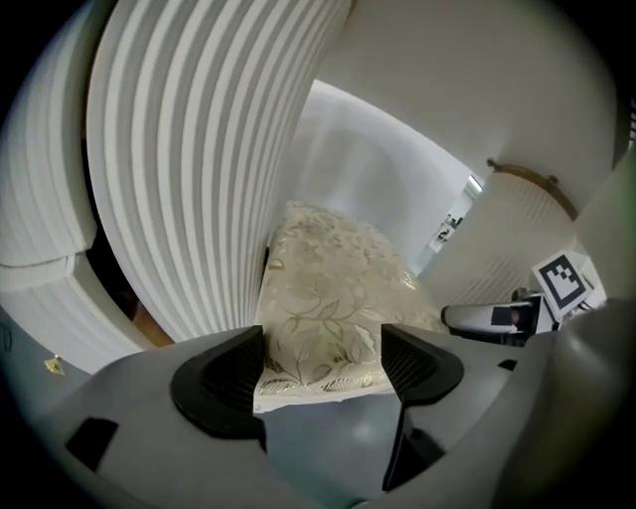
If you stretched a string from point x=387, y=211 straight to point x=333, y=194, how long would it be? ~217 mm
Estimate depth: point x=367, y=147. Its depth is about 430 mm.
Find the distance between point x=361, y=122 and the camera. It's 386 mm away.
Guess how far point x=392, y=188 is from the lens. 496 mm.
